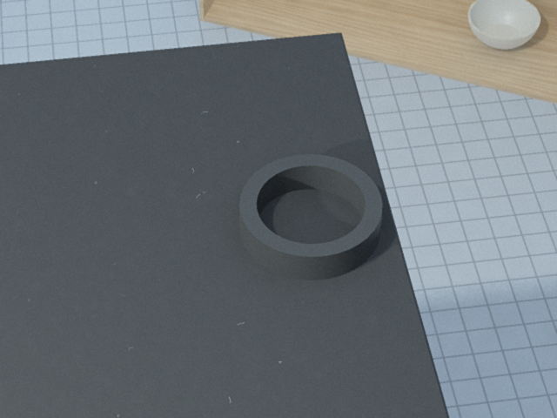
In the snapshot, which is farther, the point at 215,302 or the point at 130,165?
the point at 130,165

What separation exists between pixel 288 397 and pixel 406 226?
1077 millimetres

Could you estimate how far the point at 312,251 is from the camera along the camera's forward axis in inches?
40.76

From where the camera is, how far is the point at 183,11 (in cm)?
235.4

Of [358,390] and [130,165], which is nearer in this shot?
[358,390]

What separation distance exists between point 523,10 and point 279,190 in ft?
4.236

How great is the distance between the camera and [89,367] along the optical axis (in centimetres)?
99.6

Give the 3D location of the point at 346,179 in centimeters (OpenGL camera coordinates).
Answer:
(4.9, 2.1, -108.8)

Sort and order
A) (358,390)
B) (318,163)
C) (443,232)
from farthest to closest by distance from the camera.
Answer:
(443,232), (318,163), (358,390)

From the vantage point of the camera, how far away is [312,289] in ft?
3.423

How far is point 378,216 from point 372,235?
0.053ft

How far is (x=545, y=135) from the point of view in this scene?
2.165 metres

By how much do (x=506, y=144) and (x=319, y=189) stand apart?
1084 mm

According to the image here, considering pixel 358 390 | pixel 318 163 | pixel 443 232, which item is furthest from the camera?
pixel 443 232

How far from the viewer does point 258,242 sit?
104.4cm

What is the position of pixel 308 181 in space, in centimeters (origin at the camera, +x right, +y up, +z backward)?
(2.2, 2.0, -110.4)

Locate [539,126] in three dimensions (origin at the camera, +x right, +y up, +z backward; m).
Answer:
(0.370, 0.117, -2.177)

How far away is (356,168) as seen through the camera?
42.94 inches

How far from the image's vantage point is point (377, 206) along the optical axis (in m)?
1.064

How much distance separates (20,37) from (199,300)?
135.6 centimetres

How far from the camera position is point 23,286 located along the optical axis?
1045 millimetres

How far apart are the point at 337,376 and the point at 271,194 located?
0.540 feet

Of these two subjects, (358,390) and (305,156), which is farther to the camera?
(305,156)
